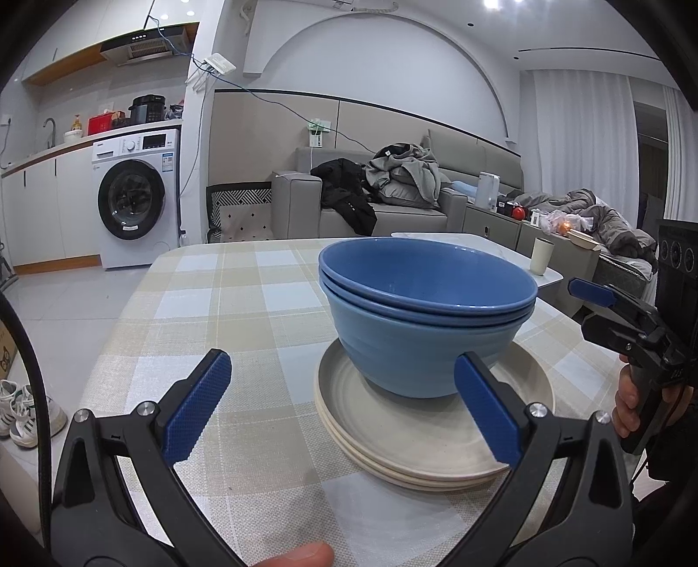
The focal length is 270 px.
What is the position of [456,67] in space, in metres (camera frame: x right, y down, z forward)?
(1.640, -2.902, 2.559)

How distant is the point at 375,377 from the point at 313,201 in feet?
6.159

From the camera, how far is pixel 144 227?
169.3cm

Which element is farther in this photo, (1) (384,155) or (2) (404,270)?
(1) (384,155)

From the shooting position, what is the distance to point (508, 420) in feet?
0.219

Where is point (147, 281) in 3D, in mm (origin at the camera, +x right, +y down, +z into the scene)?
(-407, 8, 462)

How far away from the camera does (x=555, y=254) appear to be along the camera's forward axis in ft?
4.614

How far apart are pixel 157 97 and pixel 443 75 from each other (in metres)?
3.349

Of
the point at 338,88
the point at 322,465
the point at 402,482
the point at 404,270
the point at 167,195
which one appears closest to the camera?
the point at 402,482

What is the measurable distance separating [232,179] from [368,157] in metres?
1.360

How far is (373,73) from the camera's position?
2239 millimetres

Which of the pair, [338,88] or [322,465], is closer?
[322,465]

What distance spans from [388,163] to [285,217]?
117.8 cm

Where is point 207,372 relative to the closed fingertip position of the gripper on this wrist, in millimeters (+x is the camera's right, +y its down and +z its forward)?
(-53, 4, -36)

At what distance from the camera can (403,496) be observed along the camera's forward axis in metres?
0.163

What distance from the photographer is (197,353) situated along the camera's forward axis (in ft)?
1.000

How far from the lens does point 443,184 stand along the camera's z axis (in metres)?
2.666

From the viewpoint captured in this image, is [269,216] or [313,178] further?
[269,216]

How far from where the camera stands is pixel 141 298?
0.403 metres

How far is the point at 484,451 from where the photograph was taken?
181 mm

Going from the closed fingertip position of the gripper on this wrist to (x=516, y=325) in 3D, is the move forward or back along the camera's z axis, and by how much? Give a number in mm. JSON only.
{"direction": "forward", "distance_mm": 31}

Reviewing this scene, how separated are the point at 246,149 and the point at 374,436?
2518 mm

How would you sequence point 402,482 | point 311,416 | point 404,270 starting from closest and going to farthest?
point 402,482, point 311,416, point 404,270

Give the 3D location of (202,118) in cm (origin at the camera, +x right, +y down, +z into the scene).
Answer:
(-106.3, -124.3, 162.0)

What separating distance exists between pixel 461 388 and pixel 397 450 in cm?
13.5

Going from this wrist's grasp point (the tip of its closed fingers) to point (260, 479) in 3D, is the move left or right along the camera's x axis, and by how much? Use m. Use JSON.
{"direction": "left", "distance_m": 0.065}

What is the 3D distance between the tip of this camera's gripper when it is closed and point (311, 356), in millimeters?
214
